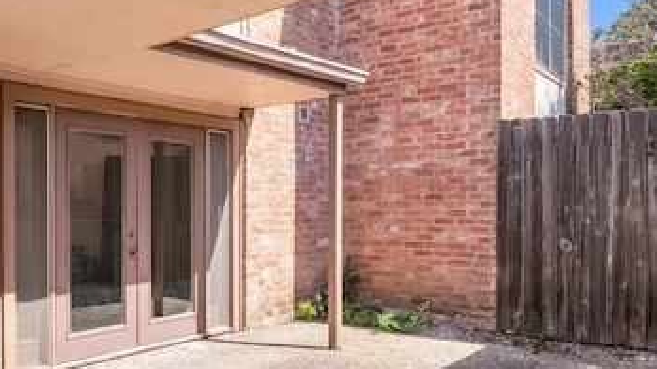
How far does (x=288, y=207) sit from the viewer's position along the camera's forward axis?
7226 millimetres

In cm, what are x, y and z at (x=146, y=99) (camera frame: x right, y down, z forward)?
(-164, -76, 557)

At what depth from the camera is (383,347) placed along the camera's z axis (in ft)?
20.0

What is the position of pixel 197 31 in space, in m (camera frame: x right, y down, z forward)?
(-0.79, -0.91, 3.76)

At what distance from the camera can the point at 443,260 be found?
706 centimetres

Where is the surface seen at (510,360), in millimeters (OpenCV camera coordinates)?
(1605, 1583, 5758)

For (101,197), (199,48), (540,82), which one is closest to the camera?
(199,48)

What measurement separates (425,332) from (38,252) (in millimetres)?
4062

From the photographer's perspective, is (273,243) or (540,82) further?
(540,82)

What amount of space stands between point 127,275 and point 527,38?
5.28m

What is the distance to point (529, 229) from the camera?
6635mm

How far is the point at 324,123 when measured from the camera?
25.9ft

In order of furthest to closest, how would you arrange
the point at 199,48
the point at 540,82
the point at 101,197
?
the point at 540,82 > the point at 101,197 > the point at 199,48

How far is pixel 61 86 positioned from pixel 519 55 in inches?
196

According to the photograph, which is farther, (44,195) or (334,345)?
(334,345)

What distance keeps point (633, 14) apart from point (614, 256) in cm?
952

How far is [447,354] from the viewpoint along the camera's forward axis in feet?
19.4

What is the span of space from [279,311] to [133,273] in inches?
82.9

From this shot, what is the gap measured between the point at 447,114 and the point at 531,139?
925mm

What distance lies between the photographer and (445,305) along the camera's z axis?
7.00 m

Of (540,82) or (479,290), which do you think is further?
(540,82)

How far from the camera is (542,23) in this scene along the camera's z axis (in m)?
8.90

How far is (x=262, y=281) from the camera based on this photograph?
681 cm
